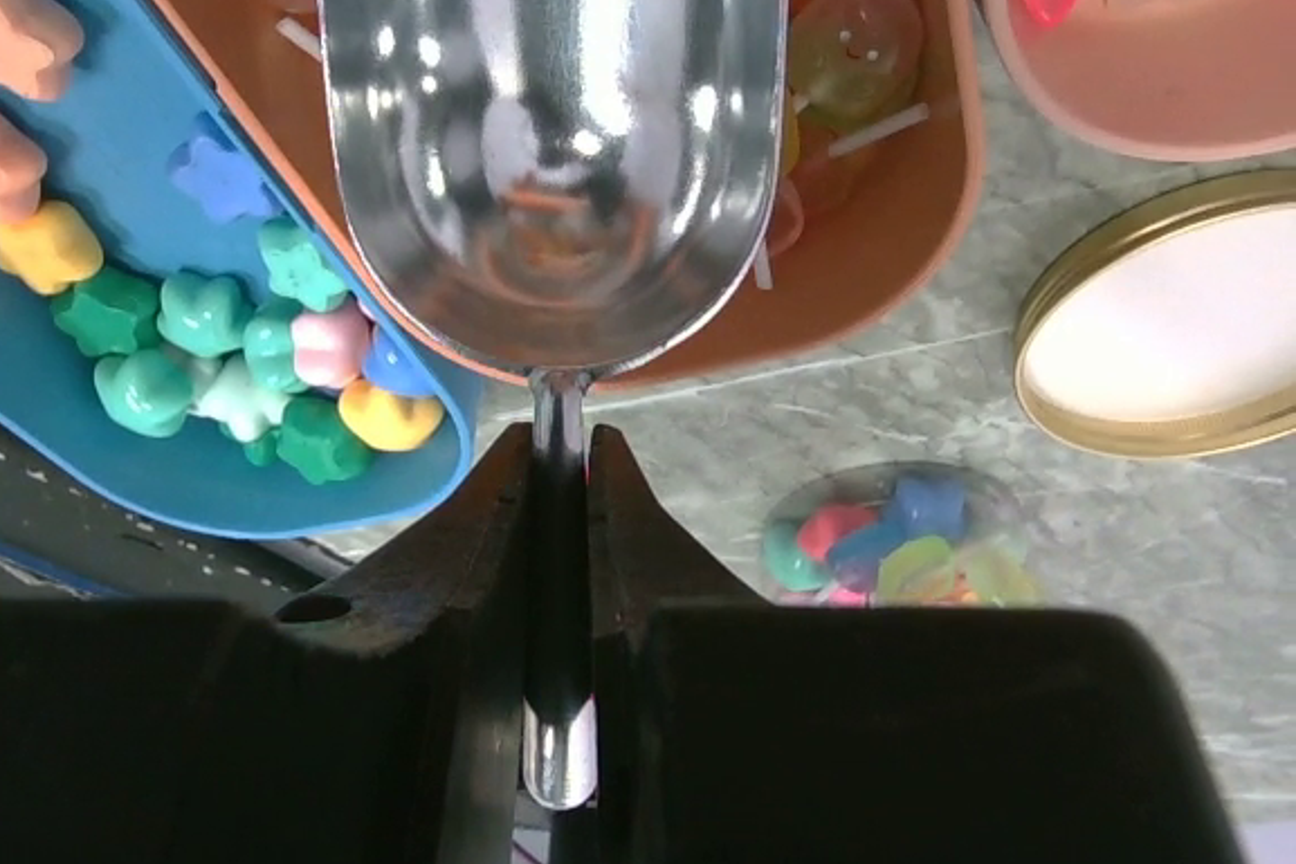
### Across, is the candy at (x=218, y=342) bigger than 0.03 m?
no

### Could you tell me how far apart the metal scoop at (x=544, y=72) and the round gold lid at (x=1162, y=319) really are?
0.169 m

### What depth does the camera see the orange tray at (x=926, y=230) at?
0.142 m

### If you stretched a string from the blue tray at (x=129, y=72) straight to the candy at (x=218, y=342), how long would it be?
0.065 m

